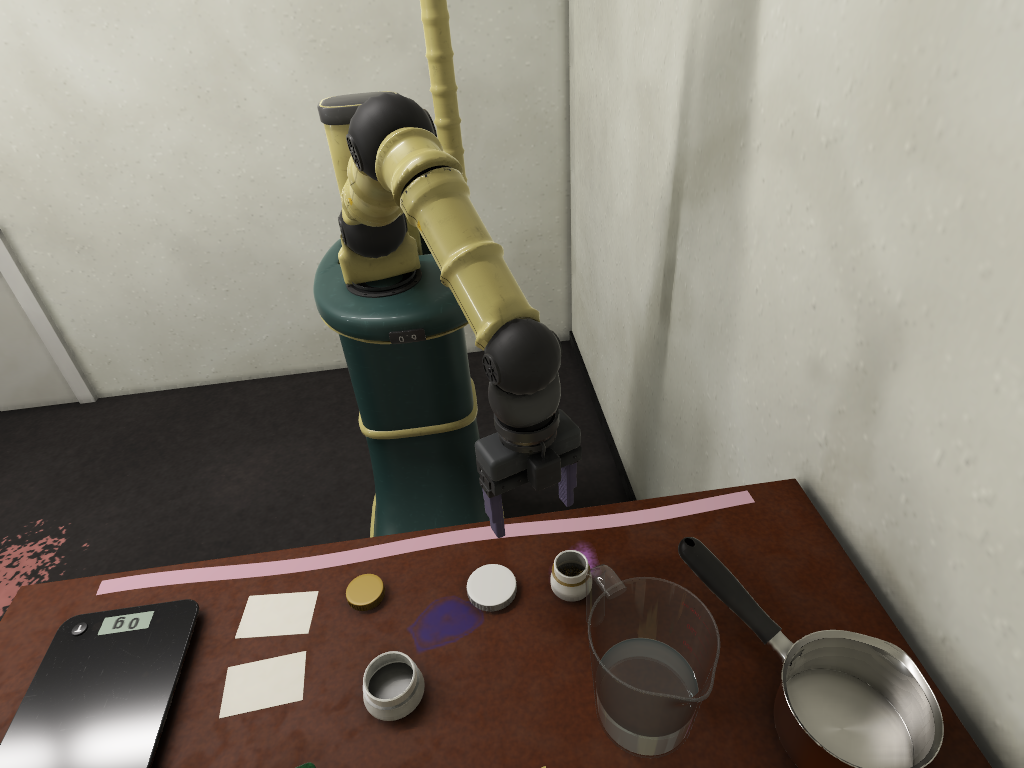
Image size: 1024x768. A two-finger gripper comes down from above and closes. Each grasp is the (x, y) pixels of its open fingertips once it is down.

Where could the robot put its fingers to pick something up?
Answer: [[356, 707], [429, 672]]

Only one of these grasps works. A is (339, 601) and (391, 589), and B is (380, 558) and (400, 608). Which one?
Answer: A

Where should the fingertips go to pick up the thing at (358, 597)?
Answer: [[337, 605], [393, 582]]

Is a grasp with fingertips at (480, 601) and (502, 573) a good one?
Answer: No

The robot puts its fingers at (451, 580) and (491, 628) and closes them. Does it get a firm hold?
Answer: No

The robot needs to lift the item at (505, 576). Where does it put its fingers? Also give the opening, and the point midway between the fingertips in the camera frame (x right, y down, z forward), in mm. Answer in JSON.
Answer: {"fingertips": [[457, 593], [525, 582]], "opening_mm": 87, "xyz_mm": [-26, 259, 803]}

